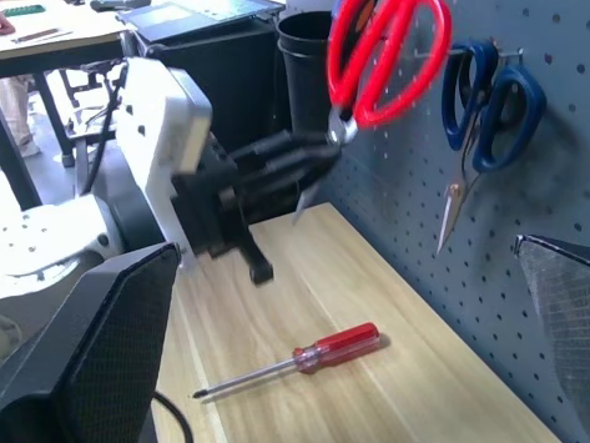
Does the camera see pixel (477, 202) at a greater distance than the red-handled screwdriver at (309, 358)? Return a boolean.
False

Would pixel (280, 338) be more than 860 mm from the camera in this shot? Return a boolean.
False

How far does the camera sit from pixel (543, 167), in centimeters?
Approximately 31.3 cm.

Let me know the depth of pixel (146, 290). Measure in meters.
About 0.087 m from the camera.

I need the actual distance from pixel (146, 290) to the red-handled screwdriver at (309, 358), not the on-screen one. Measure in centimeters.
Estimated: 38.3 cm.

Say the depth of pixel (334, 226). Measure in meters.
About 0.647 m.

